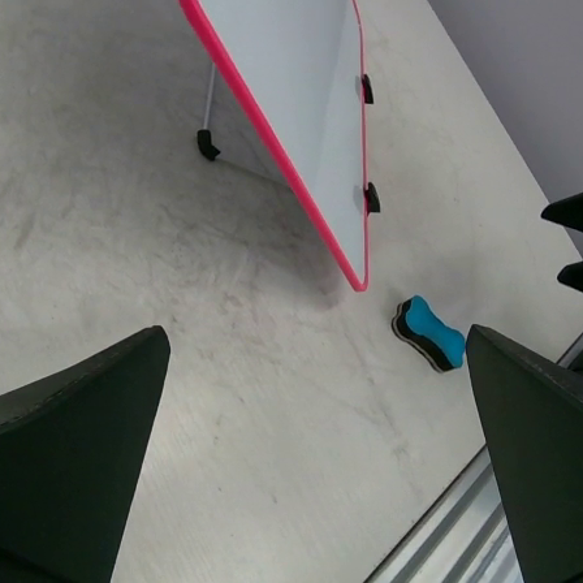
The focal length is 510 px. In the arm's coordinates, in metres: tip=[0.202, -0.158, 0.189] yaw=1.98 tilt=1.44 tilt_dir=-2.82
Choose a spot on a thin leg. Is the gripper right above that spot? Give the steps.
Thin leg: pixel (208, 117)
Going straight down, the gripper lands at: (128, 448)
Gap right in the picture ≈ 0.014 m
Gap up in the picture ≈ 0.268 m
Picture right, in the arm's axes = (cos(yaw), sin(yaw)) = (cos(1.98), sin(1.98)) = (-0.398, 0.917)
Picture up, in the arm's axes = (-sin(yaw), cos(yaw)) = (-0.917, -0.398)
Move = gap right × picture right + gap up × picture up = 0.014 × (-0.398, 0.917) + 0.268 × (-0.917, -0.398) = (-0.251, -0.094) m
New position = tip + move = (0.202, -0.158) + (-0.251, -0.094) = (-0.049, -0.252) m
Distance to move = √((-0.251)² + (-0.094)²) = 0.268 m
Lined up (within 0.02 m)? 0.268 ≥ 0.02, so no
